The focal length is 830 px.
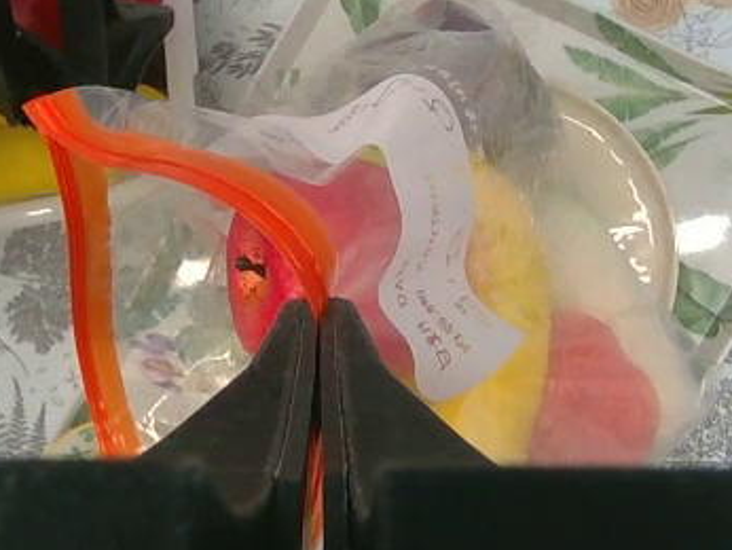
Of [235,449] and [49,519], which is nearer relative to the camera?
[49,519]

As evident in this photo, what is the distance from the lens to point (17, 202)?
446 mm

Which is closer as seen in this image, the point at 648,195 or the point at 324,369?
the point at 324,369

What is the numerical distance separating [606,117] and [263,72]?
0.677 feet

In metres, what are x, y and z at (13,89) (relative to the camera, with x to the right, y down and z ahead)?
(-0.148, -0.078, 0.337)

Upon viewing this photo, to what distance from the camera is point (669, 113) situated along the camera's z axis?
458 mm

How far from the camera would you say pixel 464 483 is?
35mm

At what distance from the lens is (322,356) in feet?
0.39

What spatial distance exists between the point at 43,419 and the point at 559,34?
0.41m

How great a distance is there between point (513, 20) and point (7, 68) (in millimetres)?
285

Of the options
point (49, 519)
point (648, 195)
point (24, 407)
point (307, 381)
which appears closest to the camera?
point (49, 519)

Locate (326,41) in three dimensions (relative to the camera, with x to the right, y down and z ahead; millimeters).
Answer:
(-24, -145, 506)

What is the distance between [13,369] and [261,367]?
0.50 metres

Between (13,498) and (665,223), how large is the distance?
44.6cm

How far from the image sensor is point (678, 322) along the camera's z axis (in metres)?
0.45

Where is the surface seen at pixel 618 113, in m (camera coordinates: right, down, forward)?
(0.141, -0.091, 0.464)

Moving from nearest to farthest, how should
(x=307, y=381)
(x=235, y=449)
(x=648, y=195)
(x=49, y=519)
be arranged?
(x=49, y=519)
(x=235, y=449)
(x=307, y=381)
(x=648, y=195)

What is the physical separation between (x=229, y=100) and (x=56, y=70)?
7.71 inches

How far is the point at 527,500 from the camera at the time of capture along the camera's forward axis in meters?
0.03

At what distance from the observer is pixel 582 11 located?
0.46 m

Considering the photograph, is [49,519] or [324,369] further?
[324,369]

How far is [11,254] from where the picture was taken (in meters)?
0.56

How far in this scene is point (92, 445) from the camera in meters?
0.52
